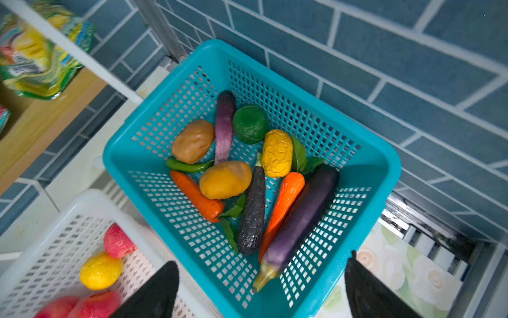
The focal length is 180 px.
Vertical direction in the photo, the purple eggplant to the teal basket at (365, 154): up.
Horizontal centring requires the teal basket at (365, 154) to move toward the left.
